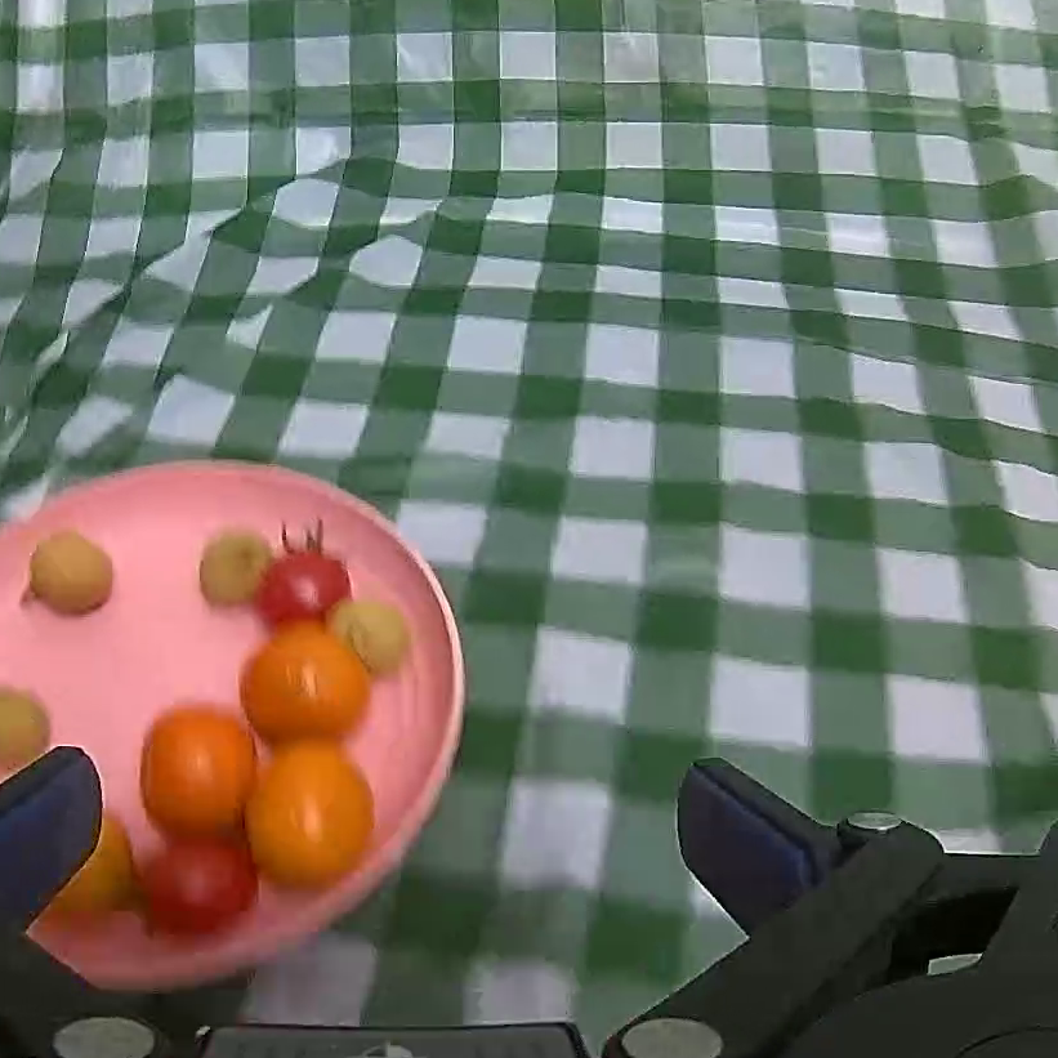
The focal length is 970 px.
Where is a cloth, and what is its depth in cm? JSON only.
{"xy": [820, 170], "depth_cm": 47.0}
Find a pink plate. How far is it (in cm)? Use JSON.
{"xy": [153, 648], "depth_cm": 32.9}
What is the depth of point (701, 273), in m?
0.446
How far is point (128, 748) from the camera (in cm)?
30.2
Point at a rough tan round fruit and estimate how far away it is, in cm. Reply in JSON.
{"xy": [67, 572], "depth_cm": 33.5}
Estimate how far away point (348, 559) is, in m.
0.334
